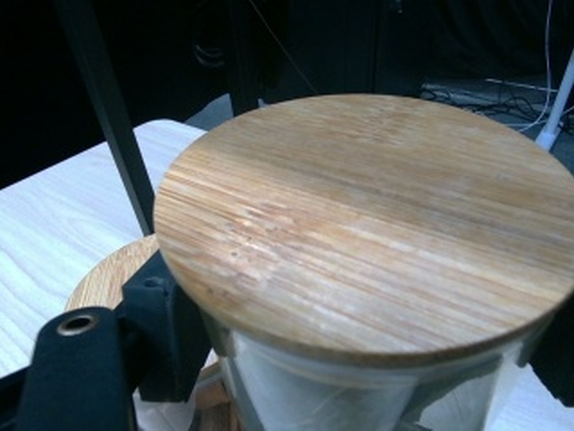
Is it the case that the spot at pixel (113, 218) is closer to the camera than the spot at pixel (339, 87)?
[1] Yes
[2] No
[1]
Is it the case that the spot at pixel (31, 135) is closer to the camera than the spot at pixel (406, 189)?
[1] Yes
[2] No
[2]
Is it the case that the spot at pixel (460, 176) is closer to the camera than the spot at pixel (540, 103)?
[1] No
[2] Yes
[2]
